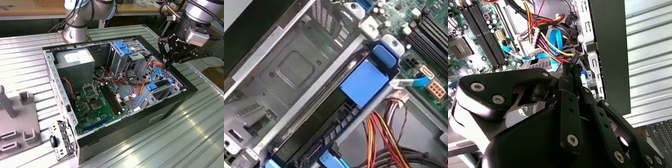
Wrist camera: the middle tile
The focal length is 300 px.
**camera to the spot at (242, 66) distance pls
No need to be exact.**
About 19 centimetres.

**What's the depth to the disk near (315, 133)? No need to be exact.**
About 20 centimetres.

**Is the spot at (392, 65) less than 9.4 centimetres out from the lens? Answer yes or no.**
No

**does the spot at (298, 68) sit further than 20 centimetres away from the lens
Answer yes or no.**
Yes

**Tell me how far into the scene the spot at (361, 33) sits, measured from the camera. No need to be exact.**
Estimated at 20 centimetres.

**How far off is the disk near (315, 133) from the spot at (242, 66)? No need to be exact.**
The distance is about 7 centimetres.

